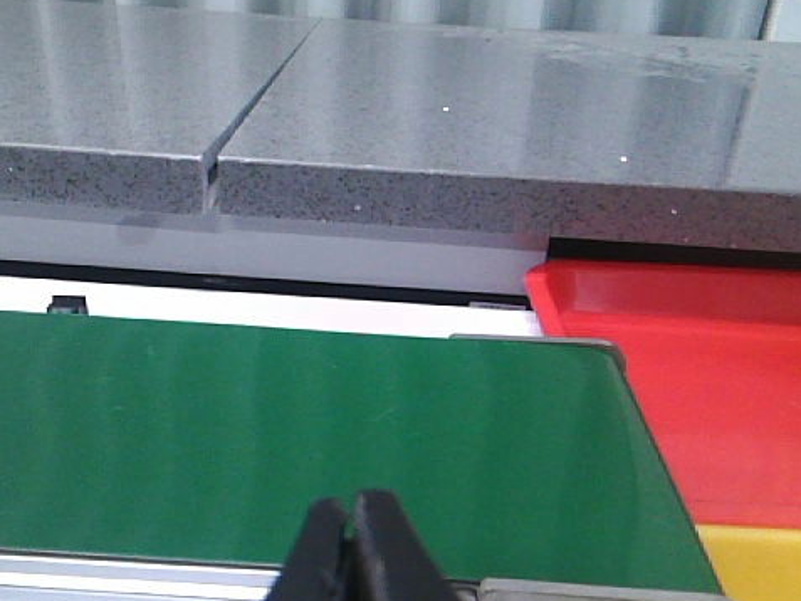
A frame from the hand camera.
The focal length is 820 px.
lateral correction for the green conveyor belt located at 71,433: left
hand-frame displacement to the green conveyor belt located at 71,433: left by 10.5 cm; down by 7.0 cm; forward by 17.5 cm
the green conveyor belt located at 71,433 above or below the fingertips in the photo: above
